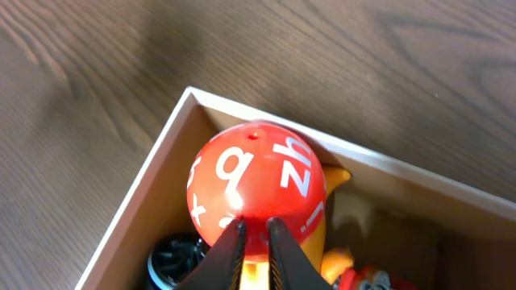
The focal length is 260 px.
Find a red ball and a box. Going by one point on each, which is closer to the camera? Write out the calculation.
Red ball: pixel (256, 181), depth ≈ 9.4 cm
Box: pixel (441, 238), depth ≈ 19.3 cm
Depths: 9.4 < 19.3
Closer: red ball
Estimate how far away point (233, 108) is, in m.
0.136
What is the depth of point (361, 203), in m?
0.206
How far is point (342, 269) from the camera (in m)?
0.166
